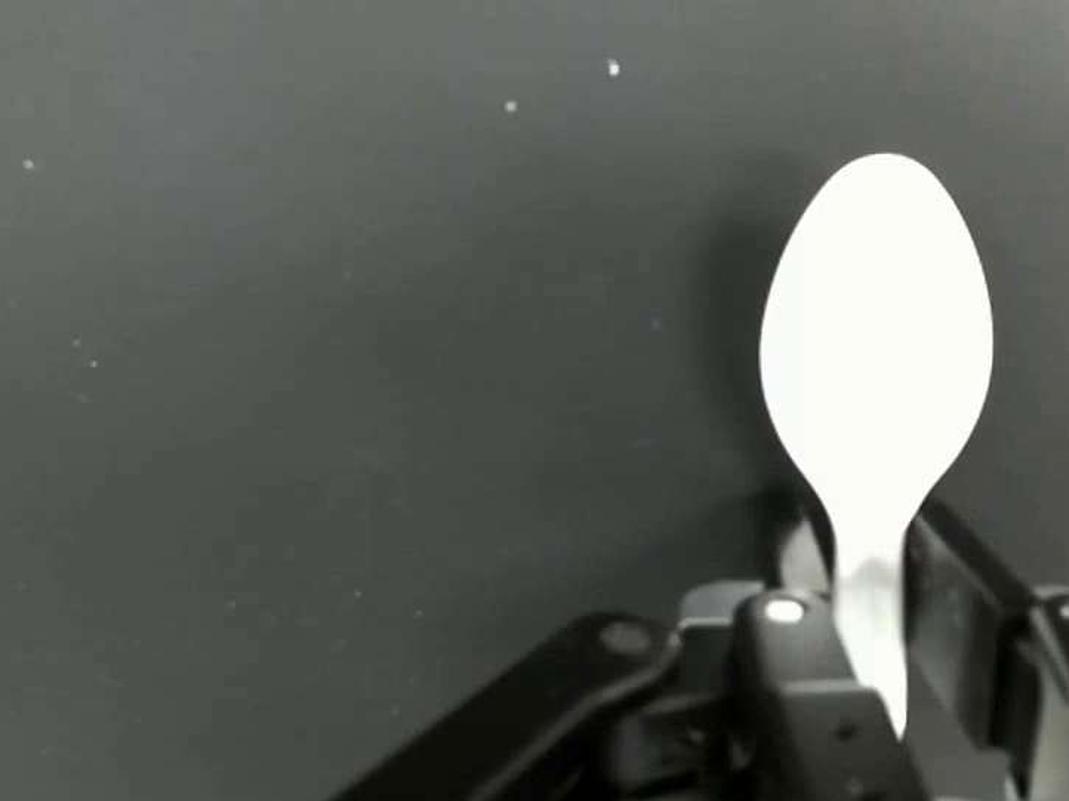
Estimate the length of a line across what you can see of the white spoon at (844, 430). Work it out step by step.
Real size ≈ 2.8 cm
Edges: (768, 412), (954, 458)
Size in the image = √((954 − 768)² + (458 − 412)²) = 192 px
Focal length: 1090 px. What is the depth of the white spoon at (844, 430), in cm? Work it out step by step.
Distance = focal length × real size / size in the image = 1090 × 2.8 / 192 = 15.9 cm
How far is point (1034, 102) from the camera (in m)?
0.152
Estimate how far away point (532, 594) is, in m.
0.181
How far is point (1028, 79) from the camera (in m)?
0.151
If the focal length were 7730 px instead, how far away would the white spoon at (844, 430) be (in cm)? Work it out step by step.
Distance = focal length × real size / size in the image = 7730 × 2.8 / 192 = 112.7 cm
